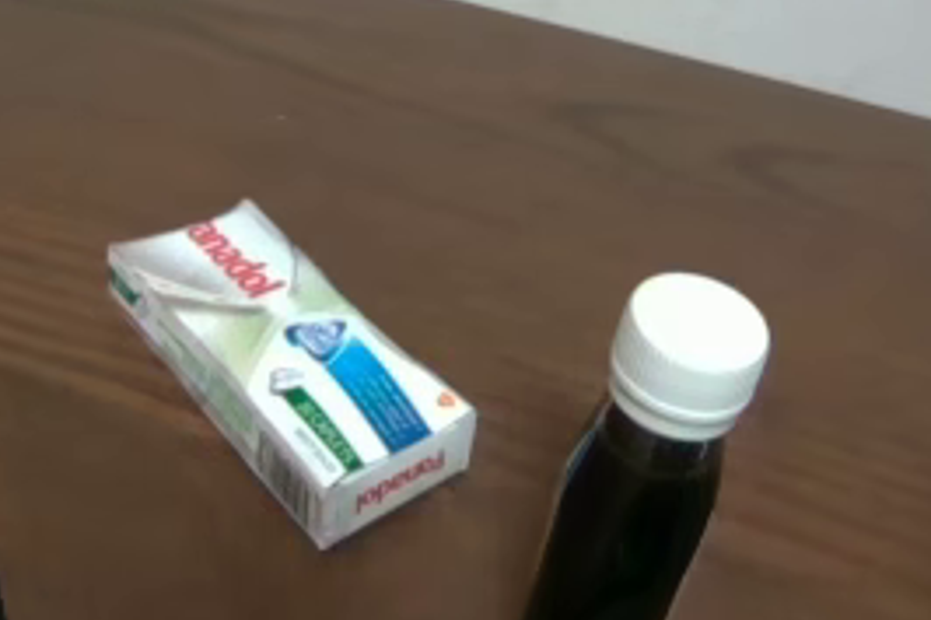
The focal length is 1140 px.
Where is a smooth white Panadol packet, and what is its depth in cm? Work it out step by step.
Pixel: (344, 422)
Opposite edges: (214, 420), (349, 303)
Size in pixels = sqrt((349 - 214)^2 + (420 - 303)^2) = 179 px
Real size ≈ 4.9 cm
Depth = focal length * real size / size in pixels = 1140 * 4.9 / 179 = 31.2 cm
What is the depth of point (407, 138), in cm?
48.6
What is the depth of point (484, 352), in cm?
37.8
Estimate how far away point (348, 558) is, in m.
0.297
